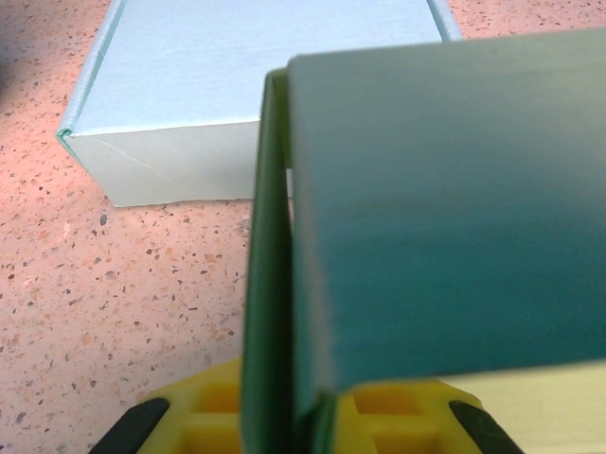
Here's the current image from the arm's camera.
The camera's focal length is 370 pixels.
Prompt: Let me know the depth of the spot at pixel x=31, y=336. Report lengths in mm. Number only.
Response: 136

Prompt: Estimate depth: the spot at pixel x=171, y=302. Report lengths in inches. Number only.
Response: 5.5

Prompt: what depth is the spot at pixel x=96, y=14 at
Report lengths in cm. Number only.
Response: 25.1

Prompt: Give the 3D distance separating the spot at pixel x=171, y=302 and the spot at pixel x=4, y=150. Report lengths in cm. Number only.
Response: 13.4

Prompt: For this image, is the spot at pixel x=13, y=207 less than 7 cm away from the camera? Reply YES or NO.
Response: NO

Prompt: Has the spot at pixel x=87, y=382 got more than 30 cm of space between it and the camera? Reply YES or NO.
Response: NO

